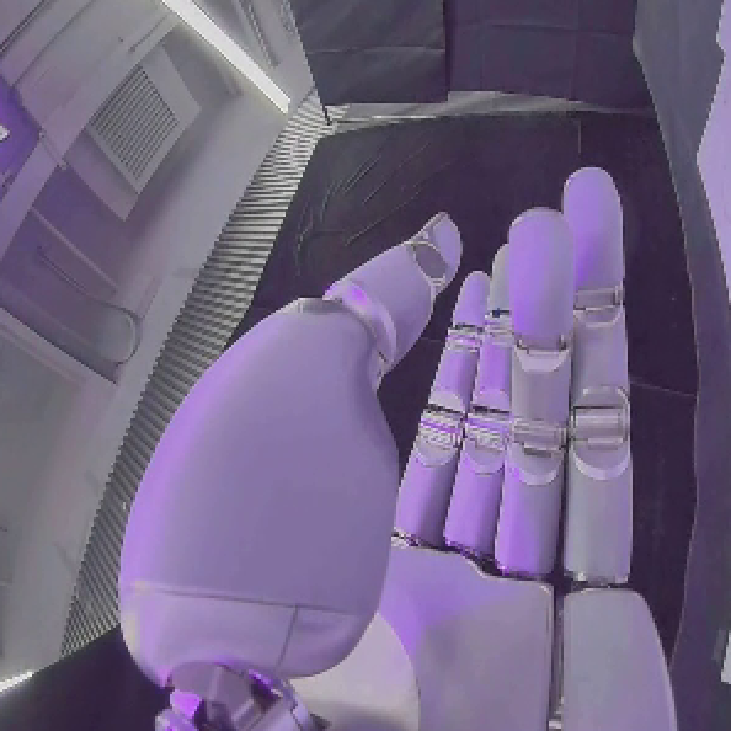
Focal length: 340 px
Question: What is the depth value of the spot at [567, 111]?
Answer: Approximately 0.893 m

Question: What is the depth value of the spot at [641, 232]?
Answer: Approximately 0.677 m

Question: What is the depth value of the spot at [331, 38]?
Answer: Approximately 1.001 m

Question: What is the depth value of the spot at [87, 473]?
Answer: Approximately 1.061 m

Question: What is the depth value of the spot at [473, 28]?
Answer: Approximately 0.849 m

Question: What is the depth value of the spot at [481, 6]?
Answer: Approximately 0.779 m

